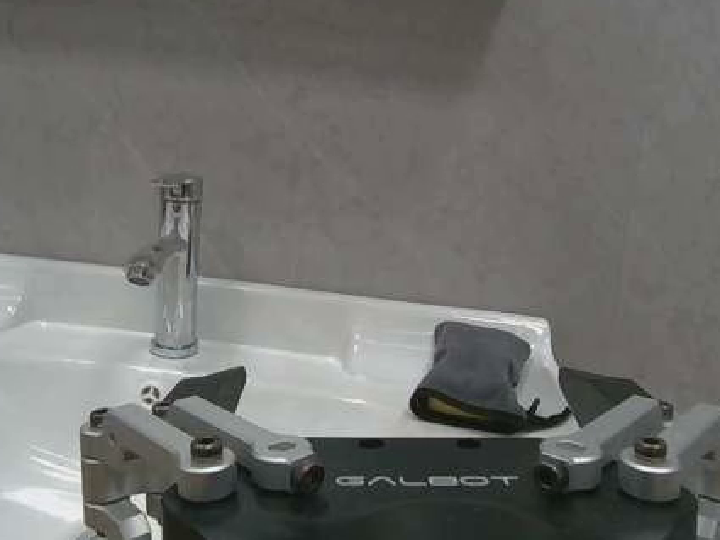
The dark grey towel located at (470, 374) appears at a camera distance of 613mm.
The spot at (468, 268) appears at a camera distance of 751mm.
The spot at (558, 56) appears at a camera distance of 702mm.
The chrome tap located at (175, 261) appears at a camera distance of 676mm.
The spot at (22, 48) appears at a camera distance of 731mm.
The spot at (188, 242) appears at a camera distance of 676mm.
